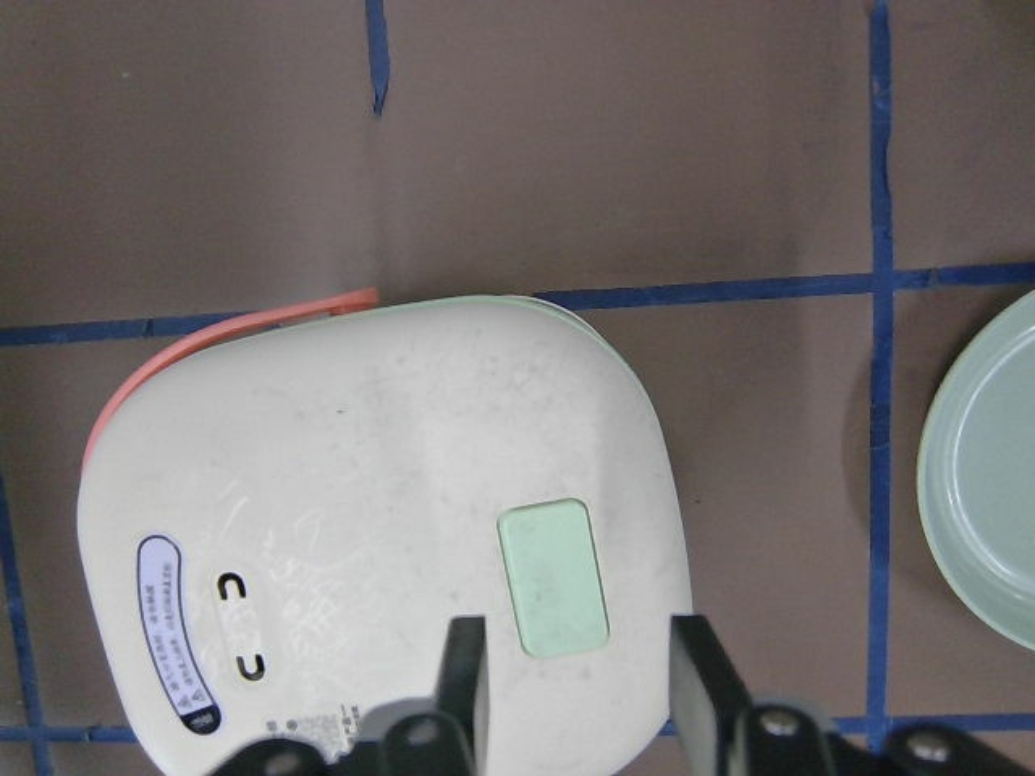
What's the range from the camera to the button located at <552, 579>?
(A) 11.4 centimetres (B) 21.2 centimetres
(B)
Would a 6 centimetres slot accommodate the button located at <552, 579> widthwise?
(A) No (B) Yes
(B)
